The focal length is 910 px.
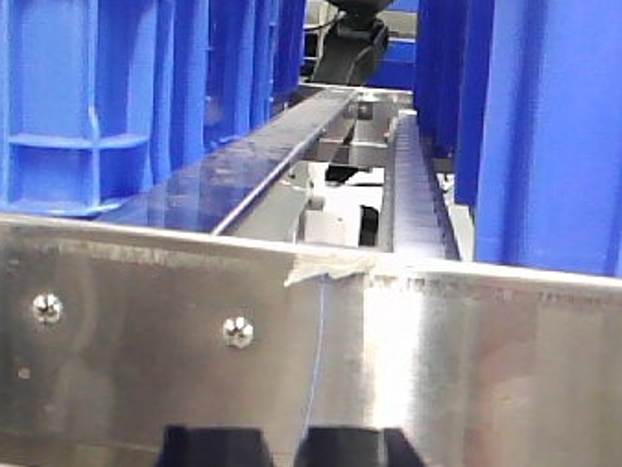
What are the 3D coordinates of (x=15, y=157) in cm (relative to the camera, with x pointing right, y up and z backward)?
(-10.2, 2.6, -31.3)

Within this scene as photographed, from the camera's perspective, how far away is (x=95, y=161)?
317 millimetres

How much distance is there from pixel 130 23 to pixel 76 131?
0.163 feet

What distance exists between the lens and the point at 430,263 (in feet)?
0.809

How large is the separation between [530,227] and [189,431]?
0.567ft

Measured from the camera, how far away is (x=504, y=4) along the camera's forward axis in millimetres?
277

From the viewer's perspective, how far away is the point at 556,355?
0.810ft

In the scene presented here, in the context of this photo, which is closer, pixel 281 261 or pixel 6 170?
pixel 281 261

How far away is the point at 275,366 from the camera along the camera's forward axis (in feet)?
0.846

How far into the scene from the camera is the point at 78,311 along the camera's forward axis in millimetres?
261

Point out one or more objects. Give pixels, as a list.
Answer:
- roller track [418, 183]

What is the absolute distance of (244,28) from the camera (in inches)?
22.65

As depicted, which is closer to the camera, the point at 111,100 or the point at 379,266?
the point at 379,266

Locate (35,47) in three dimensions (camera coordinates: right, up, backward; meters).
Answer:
(-0.092, 0.063, -0.306)

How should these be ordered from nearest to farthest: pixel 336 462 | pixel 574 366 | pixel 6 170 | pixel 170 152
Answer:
1. pixel 336 462
2. pixel 574 366
3. pixel 6 170
4. pixel 170 152

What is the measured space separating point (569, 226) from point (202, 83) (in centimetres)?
21.9

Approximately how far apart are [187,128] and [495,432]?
0.745 feet

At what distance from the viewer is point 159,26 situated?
0.360 meters
